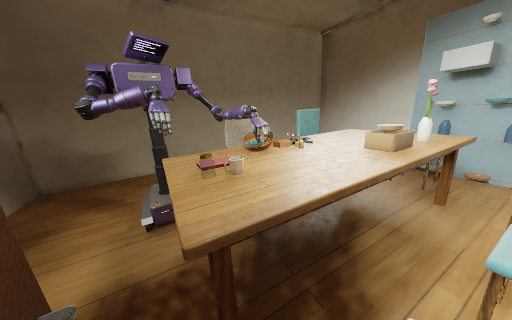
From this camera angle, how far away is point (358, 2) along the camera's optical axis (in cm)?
367.6

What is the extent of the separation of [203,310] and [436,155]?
1.888 m

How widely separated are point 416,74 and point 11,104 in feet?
22.057

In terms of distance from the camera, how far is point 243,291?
3.810 ft

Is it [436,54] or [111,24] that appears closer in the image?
[436,54]

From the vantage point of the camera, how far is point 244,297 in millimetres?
1124

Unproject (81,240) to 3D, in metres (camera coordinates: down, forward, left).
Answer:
(0.783, 1.759, 1.697)

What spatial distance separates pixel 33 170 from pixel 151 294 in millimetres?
3376

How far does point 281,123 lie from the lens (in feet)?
16.393

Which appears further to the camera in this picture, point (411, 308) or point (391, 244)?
point (391, 244)

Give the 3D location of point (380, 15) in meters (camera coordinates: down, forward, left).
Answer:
(-3.034, 3.799, -2.614)

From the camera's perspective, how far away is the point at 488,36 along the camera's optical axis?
85.17 inches

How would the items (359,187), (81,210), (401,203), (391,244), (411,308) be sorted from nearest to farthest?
(359,187), (411,308), (391,244), (401,203), (81,210)

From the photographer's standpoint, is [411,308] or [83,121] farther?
[83,121]

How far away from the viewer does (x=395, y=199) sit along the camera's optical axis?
214.0 centimetres

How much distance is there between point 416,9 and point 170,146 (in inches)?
209.96

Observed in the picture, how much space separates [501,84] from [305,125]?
7.457ft

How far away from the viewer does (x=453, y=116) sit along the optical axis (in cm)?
253.3

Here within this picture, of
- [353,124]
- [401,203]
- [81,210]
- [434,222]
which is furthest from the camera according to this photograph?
[353,124]

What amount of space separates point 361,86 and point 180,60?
412.9cm

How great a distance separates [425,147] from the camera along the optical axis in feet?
4.830

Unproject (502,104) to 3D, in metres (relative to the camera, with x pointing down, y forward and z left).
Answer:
(-0.664, 2.163, -2.948)

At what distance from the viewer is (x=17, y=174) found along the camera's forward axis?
2.604 m
